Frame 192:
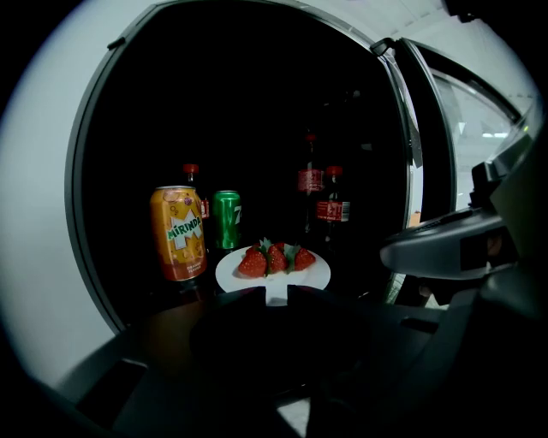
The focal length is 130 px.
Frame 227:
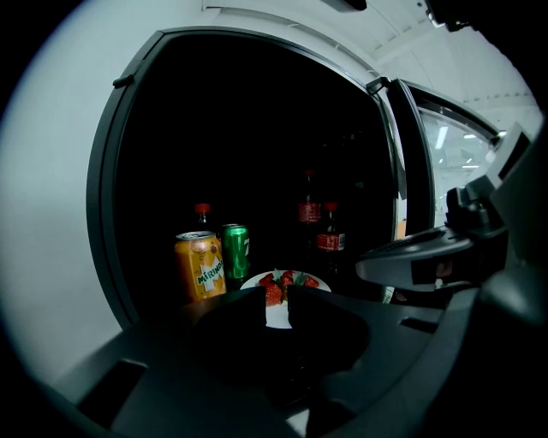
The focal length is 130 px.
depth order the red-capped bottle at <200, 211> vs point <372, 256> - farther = The red-capped bottle at <200, 211>.
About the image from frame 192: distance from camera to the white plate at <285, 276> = 5.8 inches.
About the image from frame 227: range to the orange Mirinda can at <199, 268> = 5.1 inches.
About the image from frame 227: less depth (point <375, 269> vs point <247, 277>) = Point <375, 269>.
